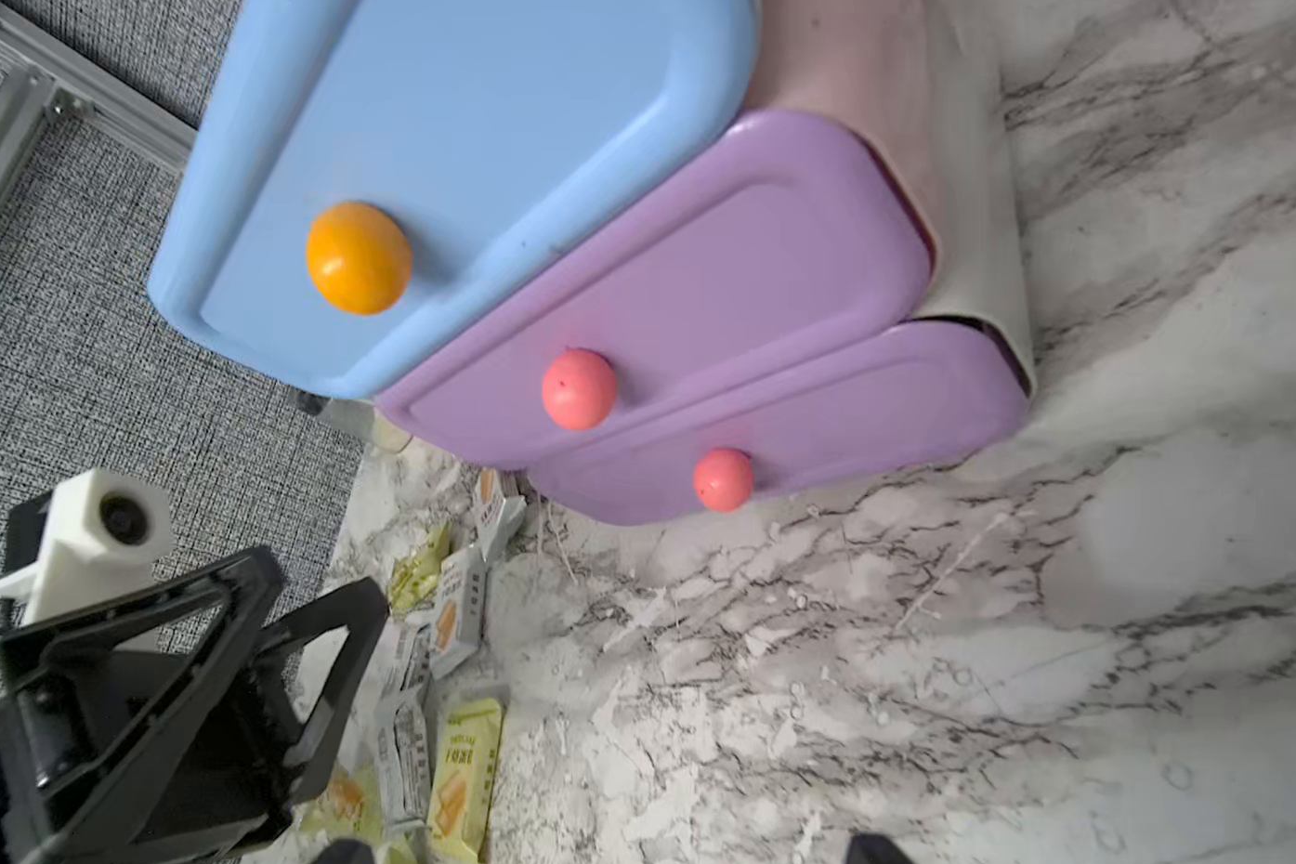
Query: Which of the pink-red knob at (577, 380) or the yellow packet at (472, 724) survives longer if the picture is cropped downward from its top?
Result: the yellow packet
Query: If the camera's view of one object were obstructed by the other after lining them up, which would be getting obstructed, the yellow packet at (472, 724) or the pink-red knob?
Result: the yellow packet
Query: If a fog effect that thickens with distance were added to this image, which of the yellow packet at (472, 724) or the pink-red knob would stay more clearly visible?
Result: the pink-red knob
